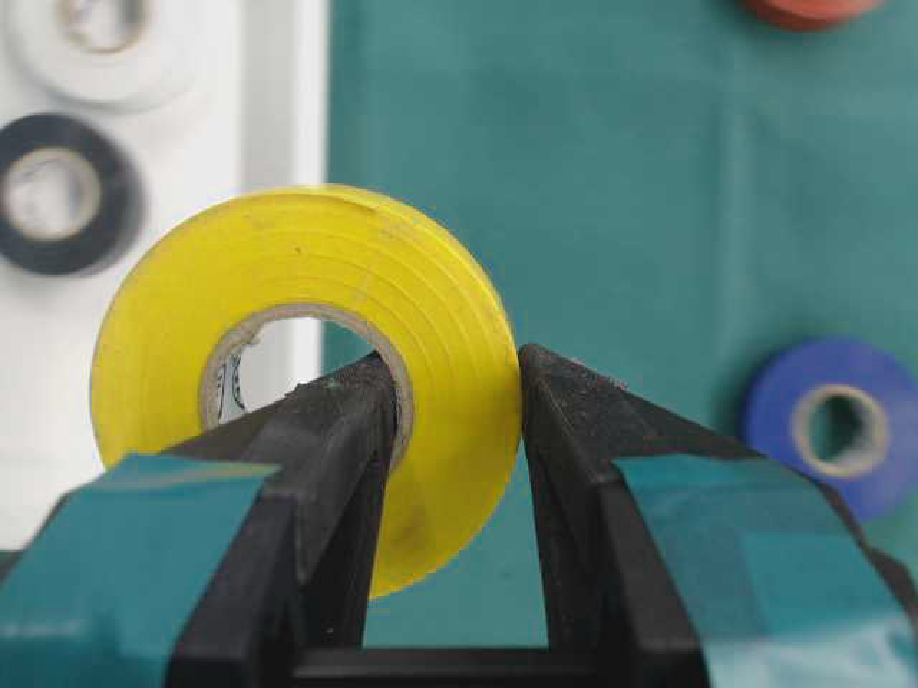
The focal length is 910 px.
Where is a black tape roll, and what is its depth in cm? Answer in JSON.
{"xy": [103, 232], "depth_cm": 37.0}
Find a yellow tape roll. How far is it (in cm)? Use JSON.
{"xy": [349, 257], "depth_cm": 14.4}
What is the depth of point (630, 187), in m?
0.39
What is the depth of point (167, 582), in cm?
7.5
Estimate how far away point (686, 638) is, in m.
0.07
